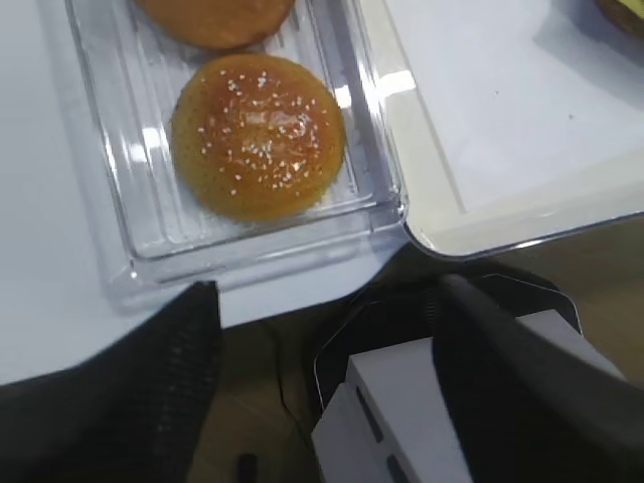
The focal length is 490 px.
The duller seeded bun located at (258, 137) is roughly 9 cm across.
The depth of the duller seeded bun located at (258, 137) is 22 cm.
